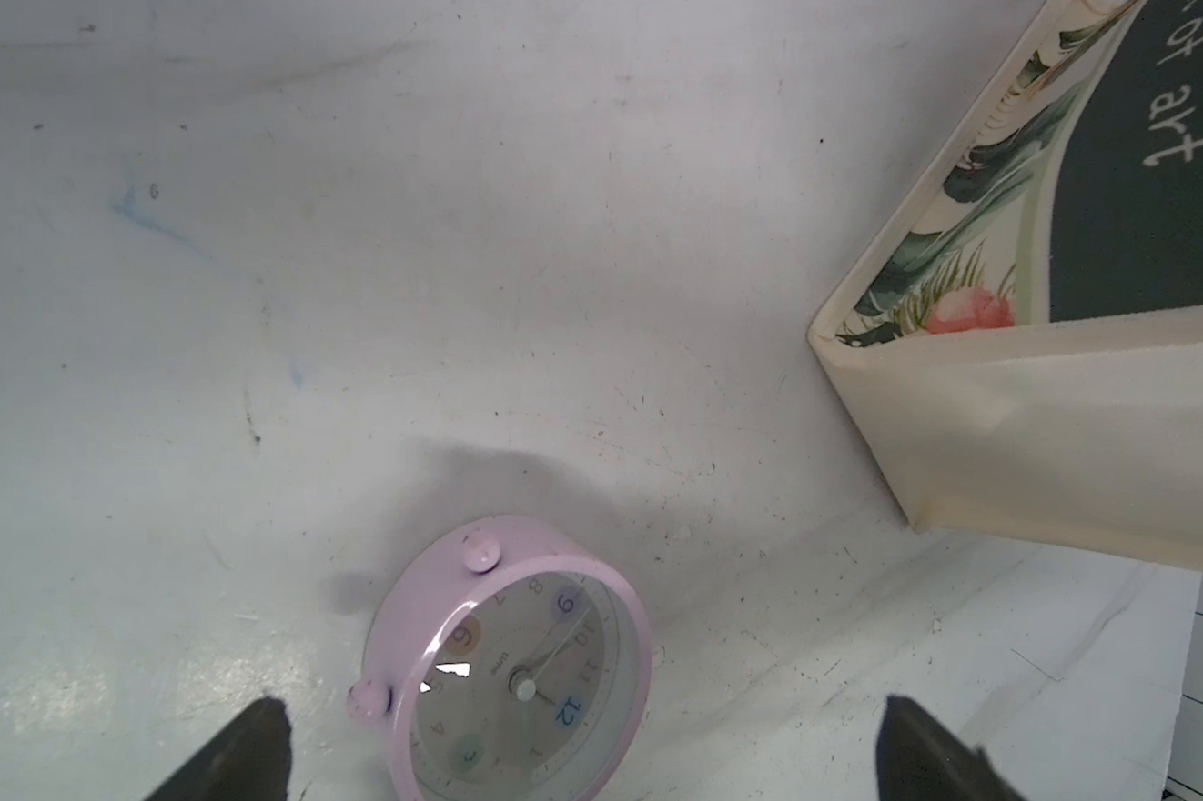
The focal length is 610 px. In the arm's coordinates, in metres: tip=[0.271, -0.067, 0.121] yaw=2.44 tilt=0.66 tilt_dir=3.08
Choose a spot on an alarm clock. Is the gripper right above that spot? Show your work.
Alarm clock: at (503, 685)
Going straight down, the gripper lands at: (381, 529)
Gap right in the picture ≈ 0.030 m
Gap up in the picture ≈ -0.044 m
Picture right, in the arm's axes = (cos(yaw), sin(yaw)) = (cos(2.44), sin(2.44)) = (-0.764, 0.645)
Picture up, in the arm's axes = (-sin(yaw), cos(yaw)) = (-0.645, -0.764)
Move = gap right × picture right + gap up × picture up = 0.030 × (-0.764, 0.645) + (-0.044) × (-0.645, -0.764) = (0.005, 0.053) m
New position = tip + move = (0.271, -0.067) + (0.005, 0.053) = (0.276, -0.014) m
Length of the move = √(0.005² + 0.053²) = 0.053 m
Lined up (within 0.02 m)? 0.053 ≥ 0.02, so no
